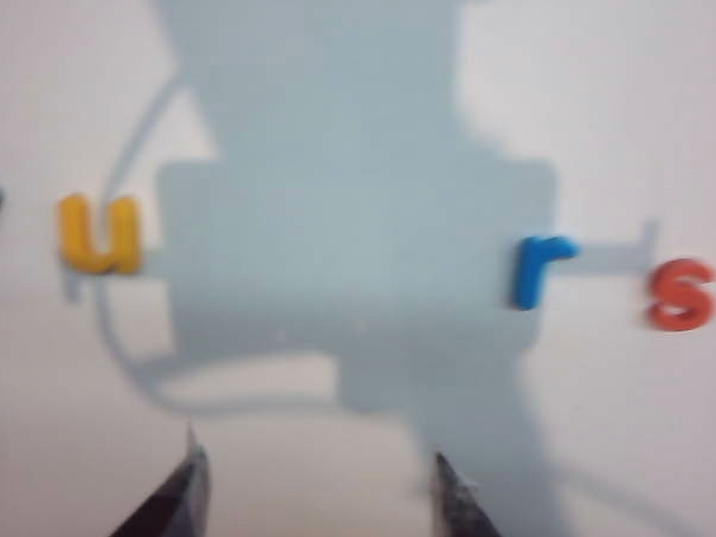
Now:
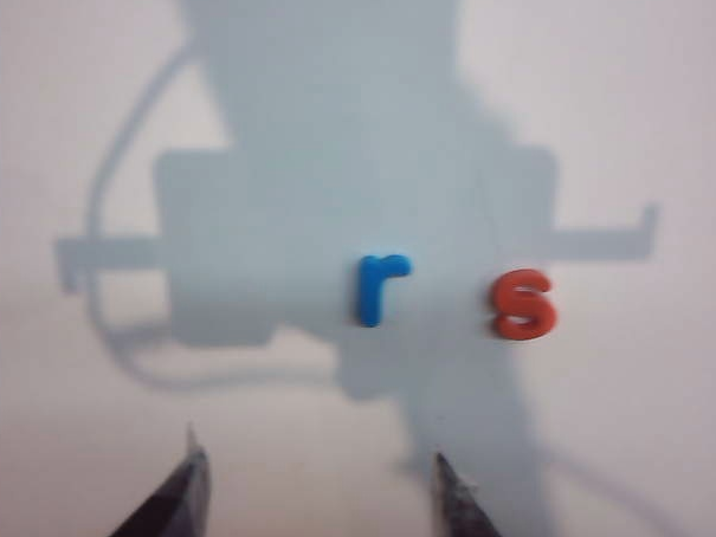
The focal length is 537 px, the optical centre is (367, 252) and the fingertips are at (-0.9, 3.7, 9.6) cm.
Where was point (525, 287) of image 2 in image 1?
[686, 277]
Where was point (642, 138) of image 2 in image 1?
out of view
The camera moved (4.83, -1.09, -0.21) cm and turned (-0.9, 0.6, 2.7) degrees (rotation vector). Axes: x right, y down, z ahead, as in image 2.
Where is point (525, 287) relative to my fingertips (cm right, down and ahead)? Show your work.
In image 1: (686, 277)
Lens distortion: small
Corrected for the turn = (686, 277) rotated by (0.9, -0.6, -2.7) degrees = (679, 254)
Disparity in x = 679 - 525 = 154 px
Pixels from centre = 679 - 367 = 312 px
Depth = (focal length * move right - pixels from centre * move ahead) / disparity = (537 * 4.83 - 312 * (-0.21)) / 154 = (2593.71 - (-65.52)) / 154 = 2659.23 / 154 = 17.3 cm
Right of the camera = (x - centre x) * depth / focal length = (525 - 367) * 17.3 / 537 = 5.1 cm
Down from the camera = (y - centre y) * depth / focal length = (287 - 252) * 17.3 / 537 = 1.1 cm
Offset = (right, down, depth) - fingertips = (5.1, 1.1, 17.3) - (-0.9, 3.7, 9.6) = (6.0, -2.6, 7.7) cm
Between the fingers? no
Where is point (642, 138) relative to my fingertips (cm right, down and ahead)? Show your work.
In image 1: out of view, so can't triangulate
Depth ~ 16.6 cm
Right of the camera = (x - centre x) * depth / focal length = (642 - 367) * 16.6 / 537 = 8.5 cm
Down from the camera = (y - centre y) * depth / focal length = (138 - 252) * 16.6 / 537 = -3.5 cm
Offset = (right, down, depth) - fingertips = (8.5, -3.5, 16.6) - (-0.9, 3.7, 9.6) = (9.4, -7.2, 7.0) cm
Between the fingers? no
